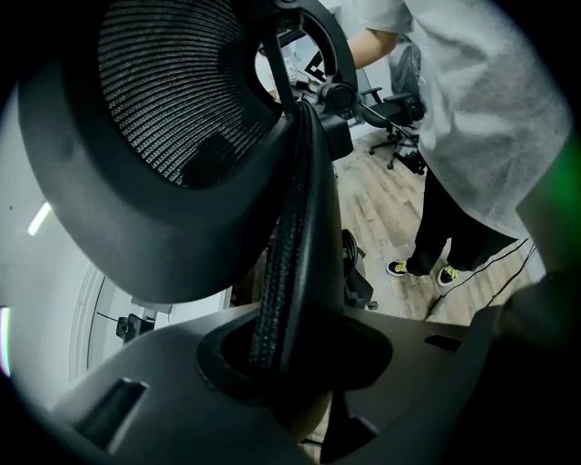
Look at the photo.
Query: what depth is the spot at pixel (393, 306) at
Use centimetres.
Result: Depth: 68.4 cm.
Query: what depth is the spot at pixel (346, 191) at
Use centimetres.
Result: Depth: 133.5 cm.
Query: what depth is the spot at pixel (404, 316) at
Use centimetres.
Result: Depth: 61.7 cm.
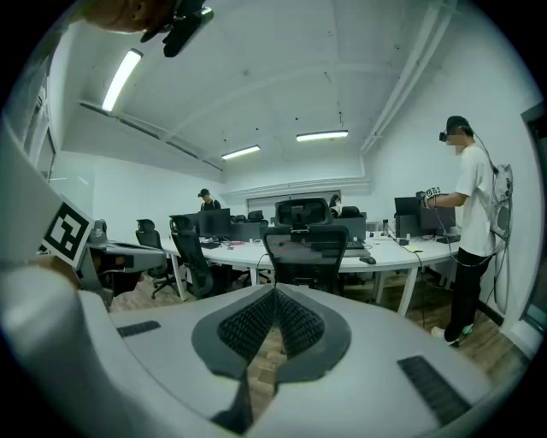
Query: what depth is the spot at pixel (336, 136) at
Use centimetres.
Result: Depth: 252.5 cm.
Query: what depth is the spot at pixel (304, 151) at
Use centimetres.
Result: Depth: 387.3 cm.
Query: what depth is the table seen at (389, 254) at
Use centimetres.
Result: Depth: 73.6 cm.
